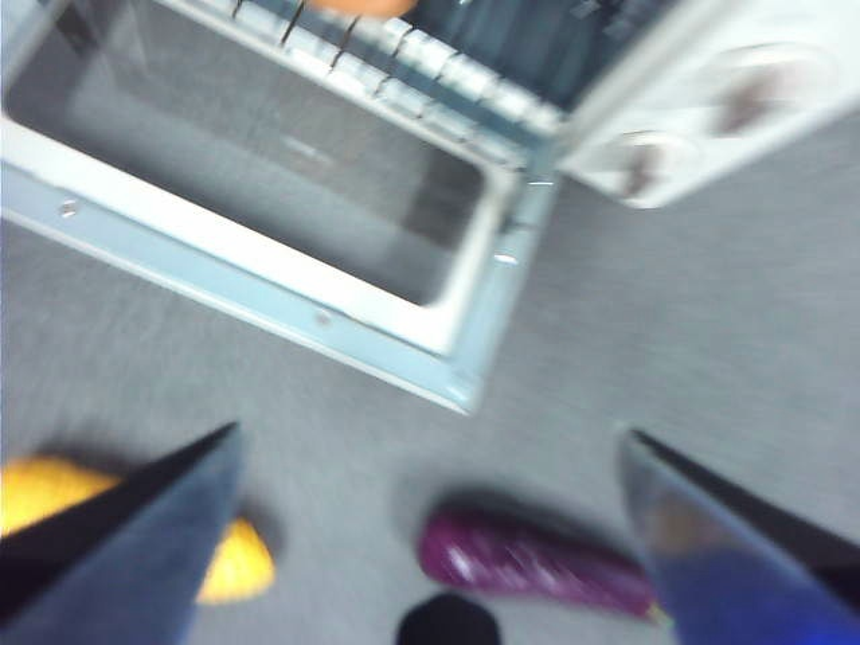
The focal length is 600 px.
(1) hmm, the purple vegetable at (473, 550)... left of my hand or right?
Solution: right
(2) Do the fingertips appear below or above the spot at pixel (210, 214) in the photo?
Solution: below
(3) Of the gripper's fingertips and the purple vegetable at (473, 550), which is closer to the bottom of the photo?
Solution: the purple vegetable at (473, 550)
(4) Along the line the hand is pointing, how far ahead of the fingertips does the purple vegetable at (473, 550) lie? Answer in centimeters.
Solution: 12.7 centimeters
